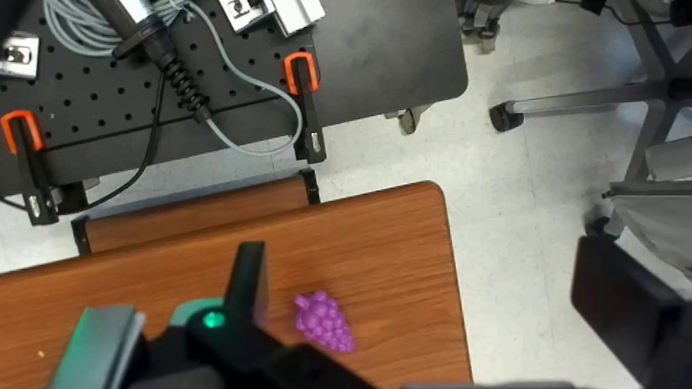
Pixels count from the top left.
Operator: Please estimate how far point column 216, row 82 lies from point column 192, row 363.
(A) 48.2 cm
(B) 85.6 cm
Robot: A
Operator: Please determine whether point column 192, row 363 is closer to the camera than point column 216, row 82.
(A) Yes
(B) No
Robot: A
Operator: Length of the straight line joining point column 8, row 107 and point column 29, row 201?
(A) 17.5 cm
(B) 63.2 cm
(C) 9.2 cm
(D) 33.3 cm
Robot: C
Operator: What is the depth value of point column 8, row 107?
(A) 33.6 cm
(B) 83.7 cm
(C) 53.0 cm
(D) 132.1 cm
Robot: C
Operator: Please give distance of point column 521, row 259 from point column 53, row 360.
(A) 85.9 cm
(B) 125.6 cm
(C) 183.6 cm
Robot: B
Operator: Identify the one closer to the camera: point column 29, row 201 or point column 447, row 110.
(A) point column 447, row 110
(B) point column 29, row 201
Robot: B
